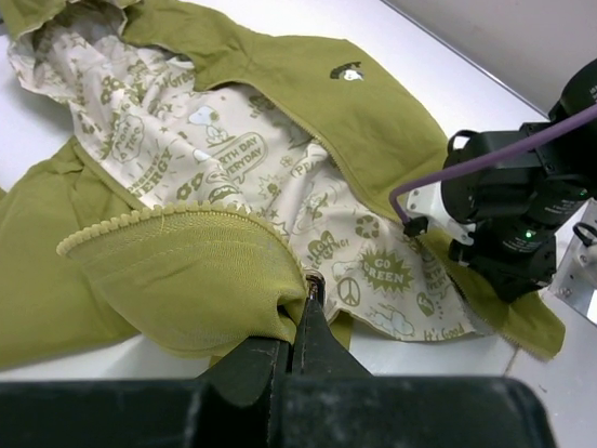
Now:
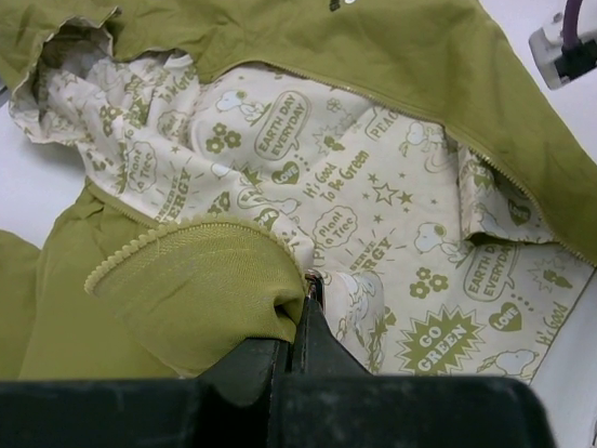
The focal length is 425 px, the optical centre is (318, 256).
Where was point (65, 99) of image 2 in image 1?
[69, 58]
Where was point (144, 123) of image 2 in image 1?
[140, 103]
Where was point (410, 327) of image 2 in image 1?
hidden
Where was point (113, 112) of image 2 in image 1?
[116, 83]
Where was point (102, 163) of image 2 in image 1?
[91, 127]
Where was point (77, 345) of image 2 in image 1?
[26, 286]
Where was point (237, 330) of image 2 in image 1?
moved
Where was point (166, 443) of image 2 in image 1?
on the gripper
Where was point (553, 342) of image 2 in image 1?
hidden
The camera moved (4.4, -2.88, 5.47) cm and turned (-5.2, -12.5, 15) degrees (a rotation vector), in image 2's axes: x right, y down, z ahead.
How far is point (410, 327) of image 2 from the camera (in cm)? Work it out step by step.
Match in image 1: hidden, so can't triangulate
Estimated depth ≈ 36.4 cm
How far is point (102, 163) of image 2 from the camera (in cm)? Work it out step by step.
Match in image 1: (91, 127)
Lens distortion: small
Corrected for the turn = (91, 127) rotated by (5.2, 12.5, -15) degrees = (167, 146)
Parallax in x = 167 - 102 = 65 px
Pixels from centre = 167 - 318 = -151 px
Depth = (focal length * move right - pixels from centre * move ahead) / parallax = (425 * 4.4 - (-151) * 5.47) / 65 = (1870 - (-825.97)) / 65 = 2695.97 / 65 = 41.5 cm
